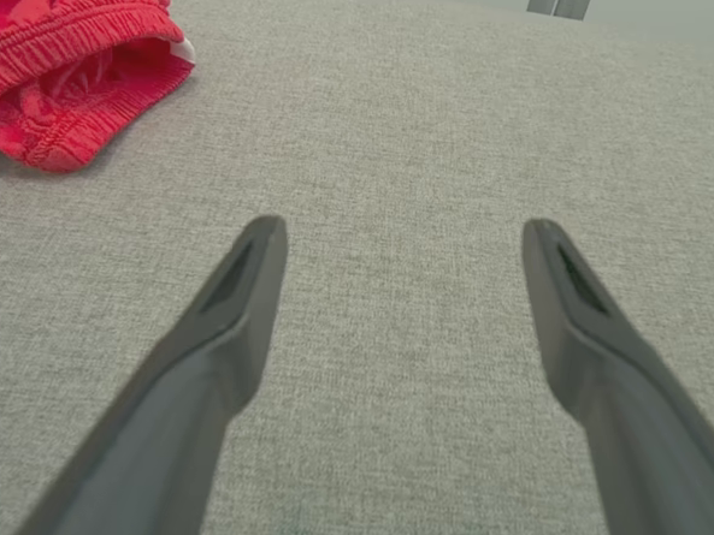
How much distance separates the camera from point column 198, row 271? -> The depth is 209 mm.
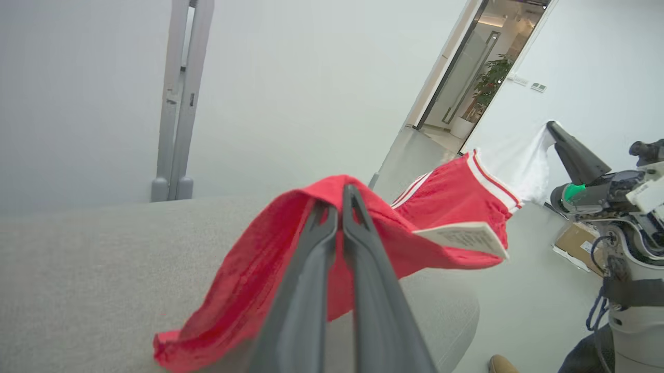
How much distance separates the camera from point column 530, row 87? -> The depth is 3260 mm.
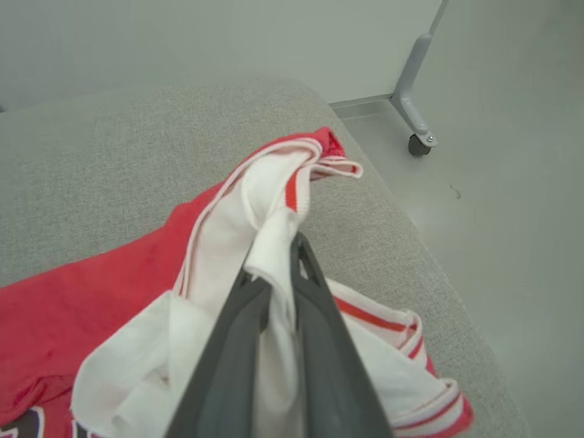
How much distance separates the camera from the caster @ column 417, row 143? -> The depth is 869 mm.
